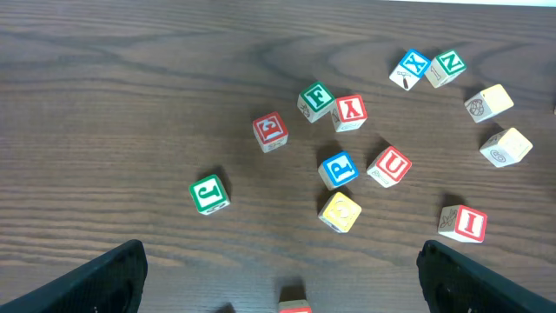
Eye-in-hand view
- Sliding the camera sideways to centre the block @ (462,225), which way should it move, left or right?
= right
- If the block @ (462,225) is the target, which direction of camera turn would worsen the aim, left or right?
= left
- Would shifting the green-edged cube @ (207,190) to the left, in the camera's view, reduce its clearance from the yellow cube @ (339,214)?
= no
- If someone meant to list the yellow cube @ (339,214) and the green-edged cube @ (207,190) from right to left but mistakenly went left to right, which would they name first, the green-edged cube @ (207,190) or the yellow cube @ (339,214)?
= the green-edged cube
